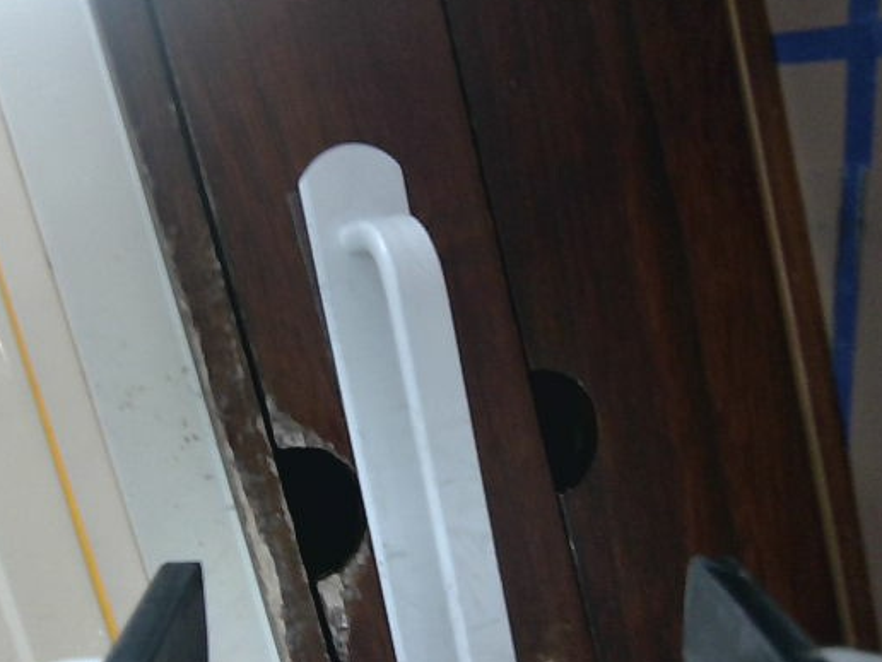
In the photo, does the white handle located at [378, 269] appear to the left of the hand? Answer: Yes
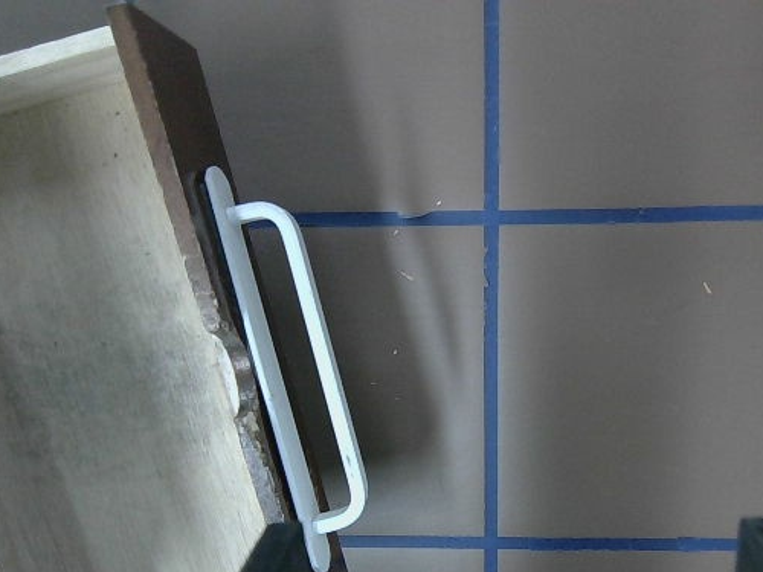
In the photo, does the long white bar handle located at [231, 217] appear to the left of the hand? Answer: Yes
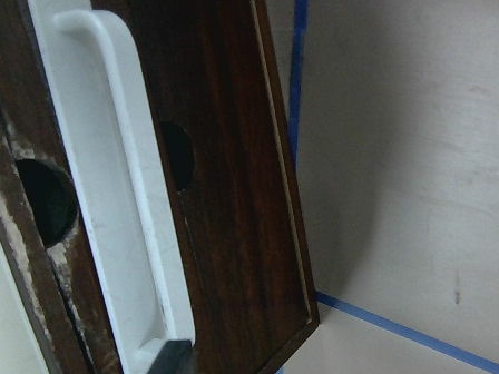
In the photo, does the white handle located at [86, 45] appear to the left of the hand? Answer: Yes
